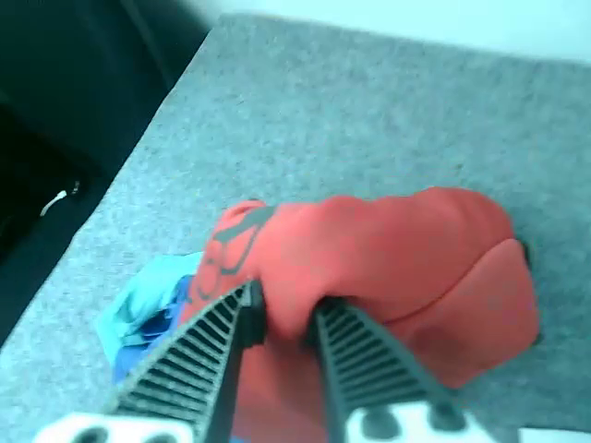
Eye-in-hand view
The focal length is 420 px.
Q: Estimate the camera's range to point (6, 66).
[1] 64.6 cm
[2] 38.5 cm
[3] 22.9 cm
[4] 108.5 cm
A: 1
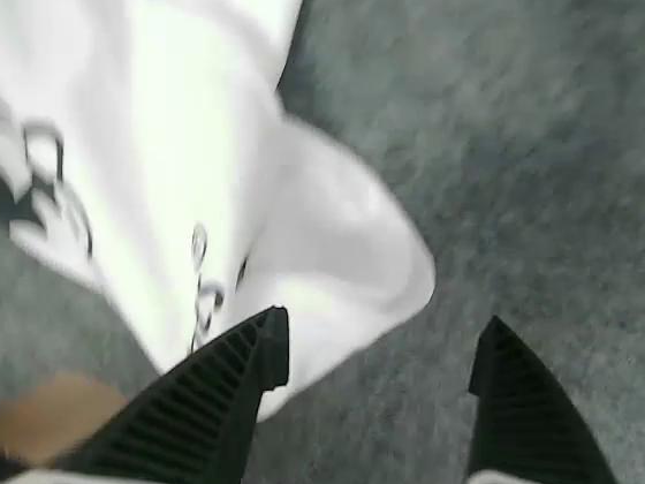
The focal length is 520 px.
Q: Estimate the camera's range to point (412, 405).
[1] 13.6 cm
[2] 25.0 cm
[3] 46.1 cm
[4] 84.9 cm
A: 2
